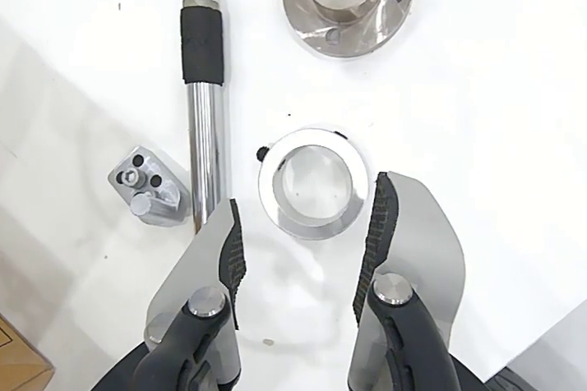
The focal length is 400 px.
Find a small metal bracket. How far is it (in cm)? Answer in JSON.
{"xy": [147, 185], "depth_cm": 19.3}
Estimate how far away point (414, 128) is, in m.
0.172
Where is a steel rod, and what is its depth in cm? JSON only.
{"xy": [200, 23], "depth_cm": 17.0}
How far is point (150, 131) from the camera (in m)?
0.201
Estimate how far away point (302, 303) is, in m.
0.194
